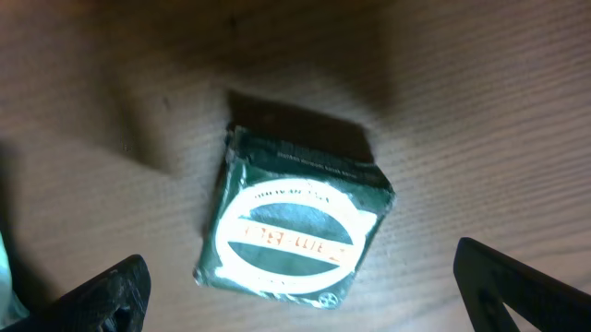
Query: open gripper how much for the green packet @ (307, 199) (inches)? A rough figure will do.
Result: 2 inches.
